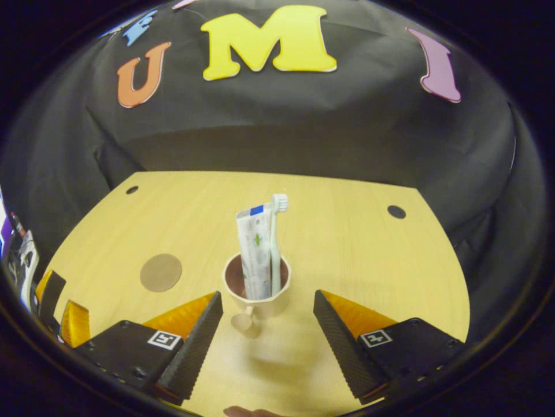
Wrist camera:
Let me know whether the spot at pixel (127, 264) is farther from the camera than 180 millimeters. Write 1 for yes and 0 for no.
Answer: 1
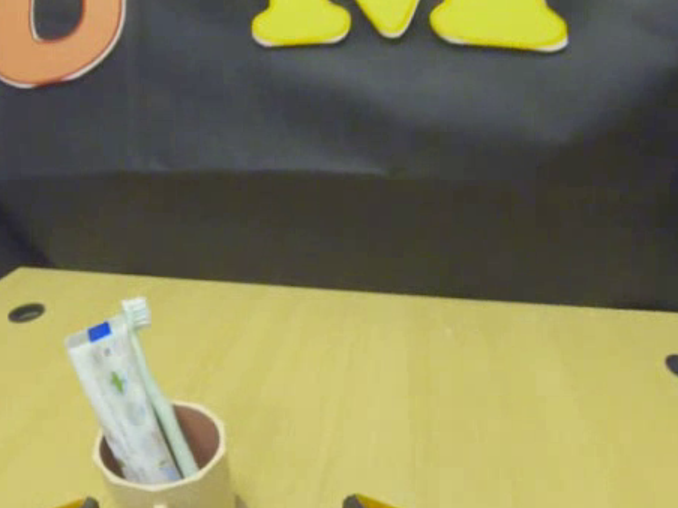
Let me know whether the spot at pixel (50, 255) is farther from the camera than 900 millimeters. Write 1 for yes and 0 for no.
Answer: 0
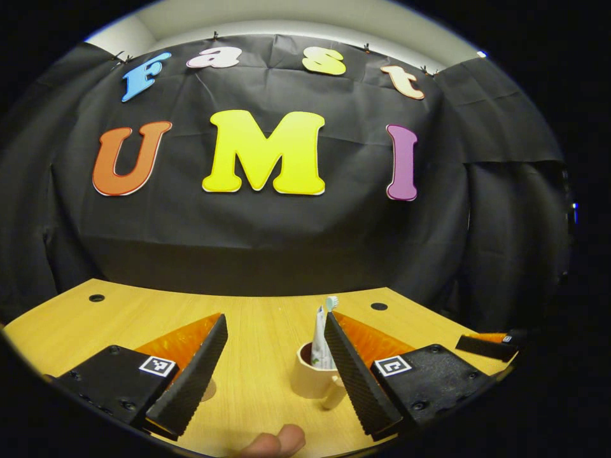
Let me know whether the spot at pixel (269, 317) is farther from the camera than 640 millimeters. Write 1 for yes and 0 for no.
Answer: 0
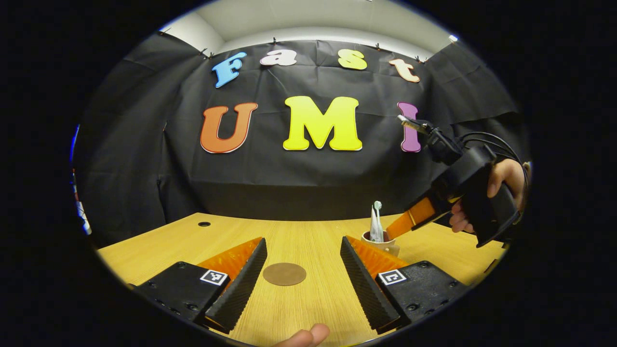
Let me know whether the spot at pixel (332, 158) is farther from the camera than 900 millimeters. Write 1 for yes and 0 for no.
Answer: 0
